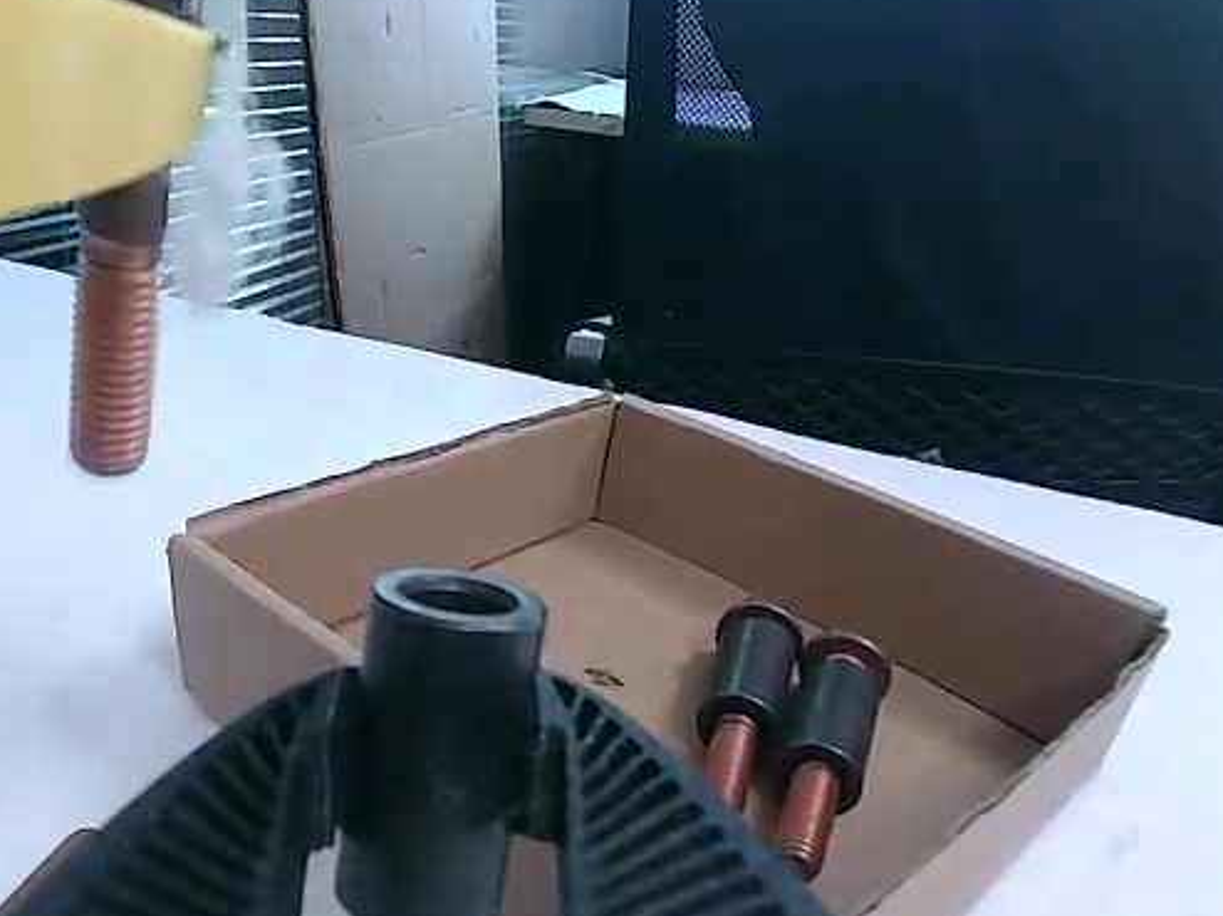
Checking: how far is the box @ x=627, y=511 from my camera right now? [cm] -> 32.3 centimetres.
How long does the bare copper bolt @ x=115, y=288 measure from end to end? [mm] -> 27 millimetres.
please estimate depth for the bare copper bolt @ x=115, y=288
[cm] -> 12.3 centimetres.
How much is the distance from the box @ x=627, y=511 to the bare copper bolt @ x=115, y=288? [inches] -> 8.5 inches.
